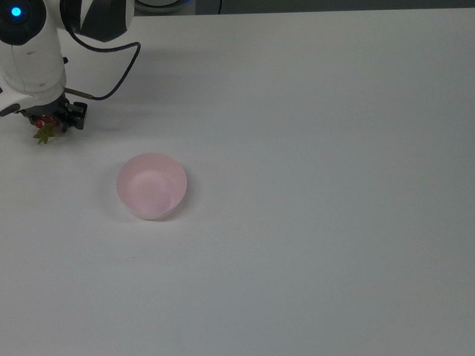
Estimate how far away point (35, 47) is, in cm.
65.1
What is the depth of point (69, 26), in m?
0.726
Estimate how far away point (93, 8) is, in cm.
69.9
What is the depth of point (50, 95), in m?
0.779
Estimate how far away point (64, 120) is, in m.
0.922
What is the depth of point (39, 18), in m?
0.643
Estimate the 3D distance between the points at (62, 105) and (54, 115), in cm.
3.7
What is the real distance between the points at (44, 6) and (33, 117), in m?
0.336
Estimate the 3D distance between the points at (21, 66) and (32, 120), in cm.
28.6
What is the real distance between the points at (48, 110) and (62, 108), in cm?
4.0
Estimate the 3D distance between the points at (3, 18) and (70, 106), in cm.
25.7
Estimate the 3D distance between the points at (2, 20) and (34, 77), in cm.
9.2
